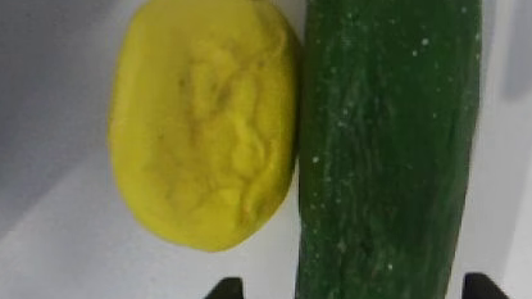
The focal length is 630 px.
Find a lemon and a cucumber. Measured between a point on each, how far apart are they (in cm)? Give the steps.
Lemon: pixel (205, 148), depth ≈ 14.2 cm
Cucumber: pixel (382, 198), depth ≈ 14.0 cm
Gap in the image plane ≈ 4.1 cm
Depth gap = 14.2 − 14.0 = 0.2 cm
Distance = √(gap in the image plane² + depth gap²) = √(4.1² + 0.2²) = 4.1 cm
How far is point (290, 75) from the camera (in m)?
0.147
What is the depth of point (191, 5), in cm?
14.3
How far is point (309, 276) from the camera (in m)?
0.148
